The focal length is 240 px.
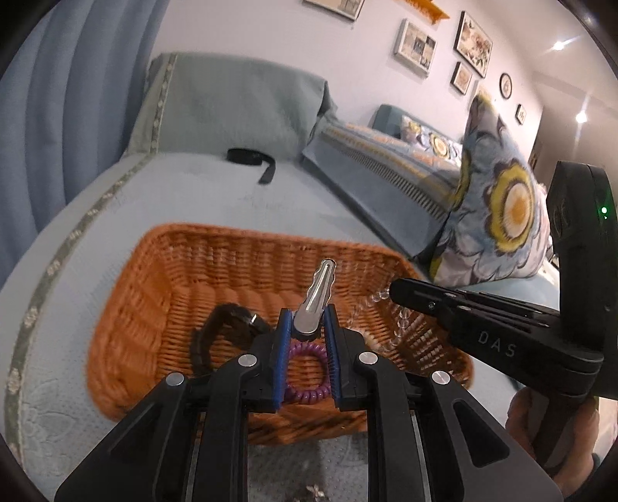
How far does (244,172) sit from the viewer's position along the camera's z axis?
0.662 m

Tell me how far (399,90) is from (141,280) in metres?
1.549

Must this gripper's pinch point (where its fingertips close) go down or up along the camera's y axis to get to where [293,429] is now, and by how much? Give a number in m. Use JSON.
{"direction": "down", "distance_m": 0.055}

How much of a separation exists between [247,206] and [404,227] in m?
0.340

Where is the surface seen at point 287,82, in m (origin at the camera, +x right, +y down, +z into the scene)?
(-0.090, -0.735, 0.814)

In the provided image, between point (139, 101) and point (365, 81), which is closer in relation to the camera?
point (139, 101)

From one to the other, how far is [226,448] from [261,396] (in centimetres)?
2.5

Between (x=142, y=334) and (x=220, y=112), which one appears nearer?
(x=142, y=334)

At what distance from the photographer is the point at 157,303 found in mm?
175

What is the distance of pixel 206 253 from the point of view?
228 millimetres

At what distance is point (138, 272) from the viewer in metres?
0.155

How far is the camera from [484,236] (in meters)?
0.340

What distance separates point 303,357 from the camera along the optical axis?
0.608ft

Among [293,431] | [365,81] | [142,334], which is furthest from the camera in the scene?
[365,81]

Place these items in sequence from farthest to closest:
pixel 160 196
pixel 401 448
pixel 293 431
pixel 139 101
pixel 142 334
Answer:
pixel 139 101 → pixel 160 196 → pixel 142 334 → pixel 293 431 → pixel 401 448

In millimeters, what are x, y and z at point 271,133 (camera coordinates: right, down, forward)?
(-153, -505, 882)

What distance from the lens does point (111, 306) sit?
0.382 feet

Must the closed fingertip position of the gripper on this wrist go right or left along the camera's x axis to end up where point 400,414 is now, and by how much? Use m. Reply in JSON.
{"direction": "right", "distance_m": 0.025}

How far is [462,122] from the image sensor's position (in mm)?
1352

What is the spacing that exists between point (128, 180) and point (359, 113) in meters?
1.187

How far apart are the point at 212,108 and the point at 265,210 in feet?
2.101

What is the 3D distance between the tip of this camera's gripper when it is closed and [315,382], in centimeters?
7.6

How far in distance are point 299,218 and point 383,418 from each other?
436 millimetres

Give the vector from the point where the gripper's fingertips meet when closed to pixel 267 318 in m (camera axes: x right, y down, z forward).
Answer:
(-0.038, 0.025, 0.087)

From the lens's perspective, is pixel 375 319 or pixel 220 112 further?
pixel 220 112

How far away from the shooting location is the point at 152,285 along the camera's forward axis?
0.174m

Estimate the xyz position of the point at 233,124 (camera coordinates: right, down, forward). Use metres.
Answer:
(-0.297, -0.520, 0.809)
